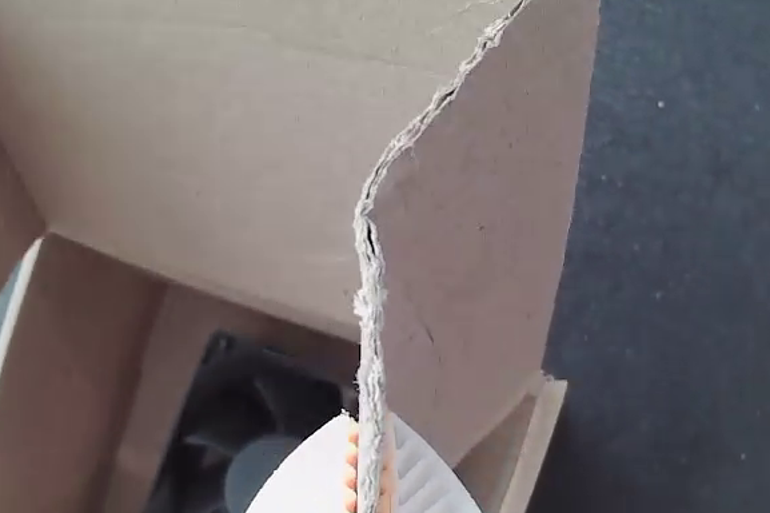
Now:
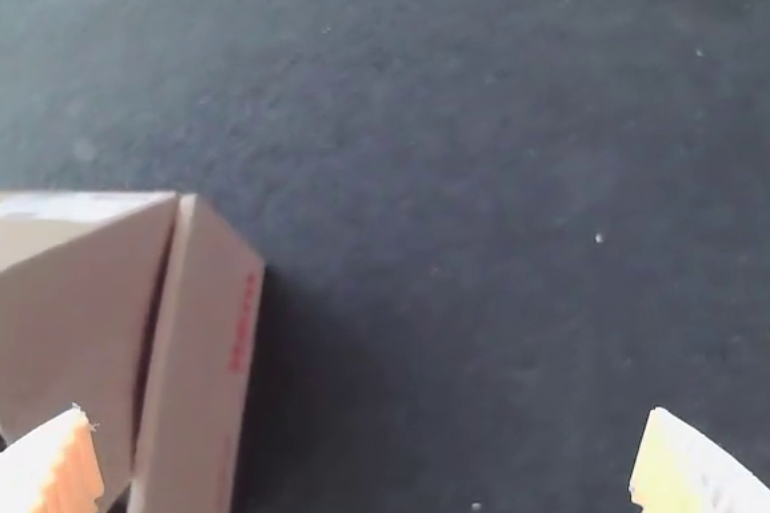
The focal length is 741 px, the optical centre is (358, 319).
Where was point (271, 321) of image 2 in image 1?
[554, 481]
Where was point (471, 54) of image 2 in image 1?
out of view
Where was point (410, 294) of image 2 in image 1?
[712, 480]
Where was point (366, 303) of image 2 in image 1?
[665, 482]
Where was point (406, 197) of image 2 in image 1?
[730, 360]
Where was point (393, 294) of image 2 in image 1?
[695, 477]
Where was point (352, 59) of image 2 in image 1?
[689, 155]
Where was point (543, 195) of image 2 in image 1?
out of view
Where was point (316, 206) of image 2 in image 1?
[631, 346]
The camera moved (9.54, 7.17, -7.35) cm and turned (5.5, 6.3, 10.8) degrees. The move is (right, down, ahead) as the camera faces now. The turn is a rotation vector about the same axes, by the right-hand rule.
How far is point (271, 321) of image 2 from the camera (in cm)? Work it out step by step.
Same point in image 1: (554, 481)
Lens distortion: too large to triangulate
Depth by eye ≈ 33.2 cm
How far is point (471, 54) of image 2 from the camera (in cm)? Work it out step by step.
Same point in image 1: out of view, so can't triangulate
Depth by eye ≈ 34.7 cm
